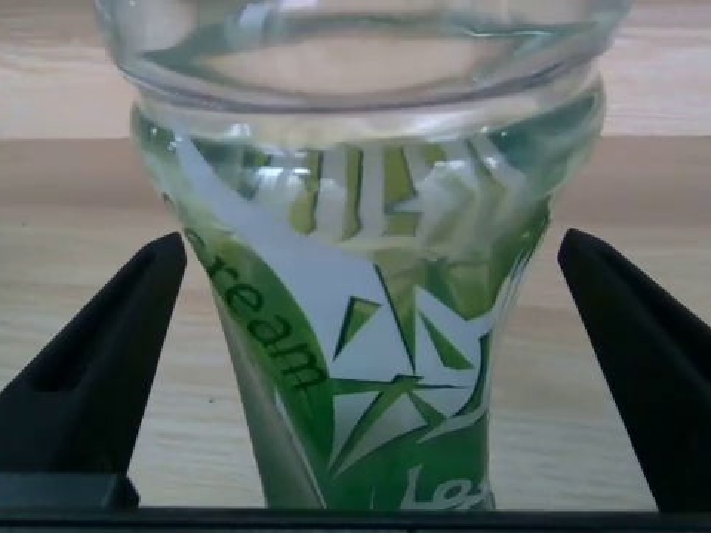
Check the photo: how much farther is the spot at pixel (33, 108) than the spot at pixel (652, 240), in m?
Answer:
Around 0.194 metres.
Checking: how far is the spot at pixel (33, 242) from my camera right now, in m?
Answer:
Around 0.341 metres.
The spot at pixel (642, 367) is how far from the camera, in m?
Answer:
Around 0.091 metres.
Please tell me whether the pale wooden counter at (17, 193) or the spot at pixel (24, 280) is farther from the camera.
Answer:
The pale wooden counter at (17, 193).
